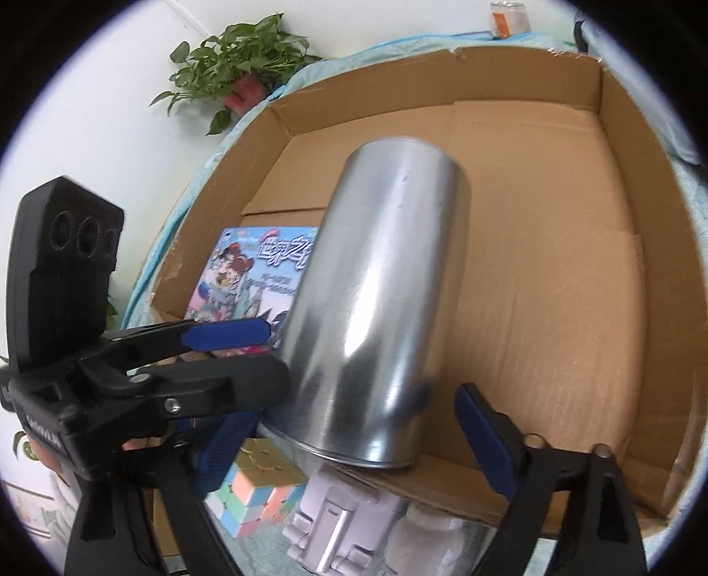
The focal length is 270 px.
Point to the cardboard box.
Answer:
(619,310)

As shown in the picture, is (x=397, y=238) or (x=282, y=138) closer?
(x=397, y=238)

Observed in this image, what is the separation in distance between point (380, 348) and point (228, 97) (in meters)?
0.92

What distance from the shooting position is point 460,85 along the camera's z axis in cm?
23.5

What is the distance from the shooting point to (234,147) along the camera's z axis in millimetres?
308

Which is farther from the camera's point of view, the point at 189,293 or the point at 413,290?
the point at 189,293

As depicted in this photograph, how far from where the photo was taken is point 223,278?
257 mm

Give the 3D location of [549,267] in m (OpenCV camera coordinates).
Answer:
(0.131, -0.025, 0.150)

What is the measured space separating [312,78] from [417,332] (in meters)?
0.71

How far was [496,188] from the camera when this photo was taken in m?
0.19

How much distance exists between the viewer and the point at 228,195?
1.056ft

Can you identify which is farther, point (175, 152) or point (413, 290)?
point (175, 152)

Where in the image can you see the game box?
(253, 282)

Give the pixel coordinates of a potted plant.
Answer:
(234, 67)

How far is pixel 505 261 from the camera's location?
0.17 m

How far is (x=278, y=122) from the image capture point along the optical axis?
355 mm

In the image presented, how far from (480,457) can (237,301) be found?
0.22 m

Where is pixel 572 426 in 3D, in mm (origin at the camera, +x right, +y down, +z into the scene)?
(126, 71, 109)

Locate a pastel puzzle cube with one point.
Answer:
(253, 486)

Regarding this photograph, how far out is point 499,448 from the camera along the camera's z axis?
0.07m

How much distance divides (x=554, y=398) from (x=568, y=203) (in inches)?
5.79

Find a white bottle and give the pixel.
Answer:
(424,541)
